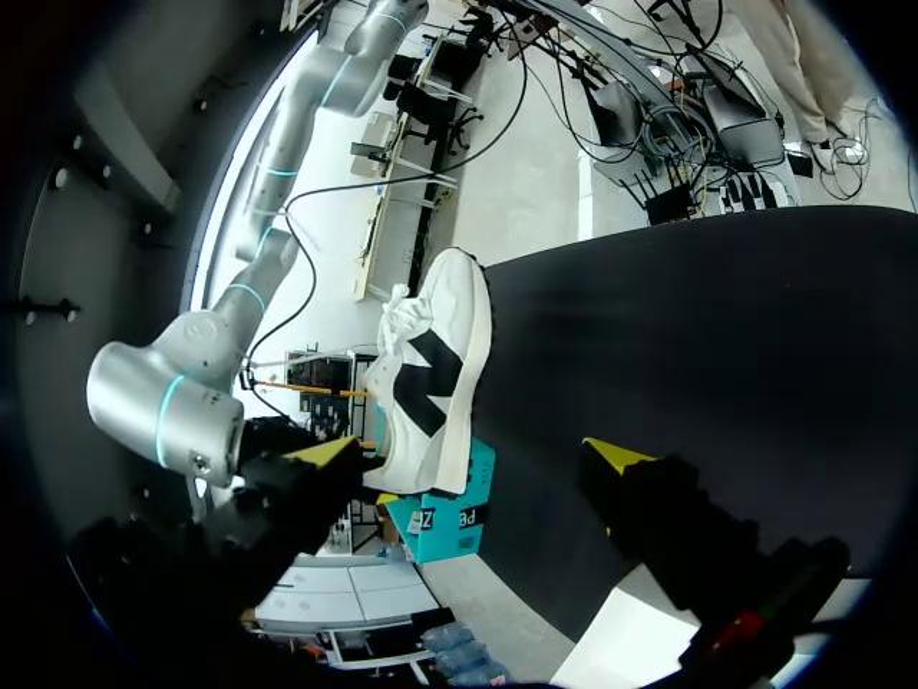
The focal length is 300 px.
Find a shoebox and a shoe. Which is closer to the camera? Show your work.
Shoebox: at (441, 527), depth ≈ 54.5 cm
Shoe: at (435, 333), depth ≈ 30.8 cm
Compare the depths: 30.8 < 54.5
Closer to the camera: shoe
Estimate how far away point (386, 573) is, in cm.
254.1
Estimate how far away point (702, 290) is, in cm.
28.0
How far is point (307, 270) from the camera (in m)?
2.877
